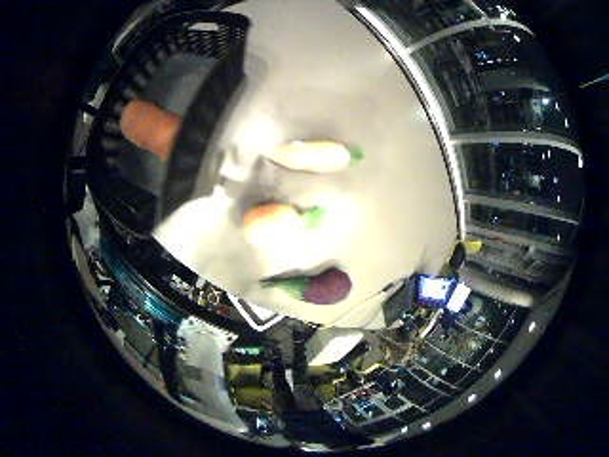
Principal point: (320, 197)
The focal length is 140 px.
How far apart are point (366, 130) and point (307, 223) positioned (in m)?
0.301

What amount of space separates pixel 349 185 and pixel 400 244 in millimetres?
369

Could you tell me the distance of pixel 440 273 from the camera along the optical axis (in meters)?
0.925

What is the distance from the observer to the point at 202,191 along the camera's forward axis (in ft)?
0.762

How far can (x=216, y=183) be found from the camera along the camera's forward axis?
0.798 ft

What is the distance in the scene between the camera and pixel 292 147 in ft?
0.862

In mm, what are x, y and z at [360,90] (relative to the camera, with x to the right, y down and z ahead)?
(111, -294, 359)

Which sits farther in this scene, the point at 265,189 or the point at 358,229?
the point at 358,229

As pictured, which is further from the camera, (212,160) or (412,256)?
(412,256)

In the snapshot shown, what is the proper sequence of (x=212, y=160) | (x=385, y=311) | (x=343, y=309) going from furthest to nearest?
(x=385, y=311) > (x=343, y=309) > (x=212, y=160)

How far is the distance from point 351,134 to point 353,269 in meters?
0.408

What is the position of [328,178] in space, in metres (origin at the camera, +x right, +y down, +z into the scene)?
(0.013, -0.030, 0.347)

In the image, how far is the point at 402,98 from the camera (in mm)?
436

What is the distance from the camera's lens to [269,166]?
11.28 inches

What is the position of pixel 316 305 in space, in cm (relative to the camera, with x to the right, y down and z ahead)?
(-2.0, 36.9, 37.5)

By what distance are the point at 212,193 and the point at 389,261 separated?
617mm

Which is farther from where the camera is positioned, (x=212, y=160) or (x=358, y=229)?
(x=358, y=229)

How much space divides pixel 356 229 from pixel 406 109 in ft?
1.570

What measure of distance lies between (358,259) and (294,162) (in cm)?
35.9

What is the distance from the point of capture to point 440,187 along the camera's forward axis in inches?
24.41

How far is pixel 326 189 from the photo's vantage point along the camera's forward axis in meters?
0.348

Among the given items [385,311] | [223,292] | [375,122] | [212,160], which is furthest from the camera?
[223,292]

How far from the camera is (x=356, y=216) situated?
1.301 ft
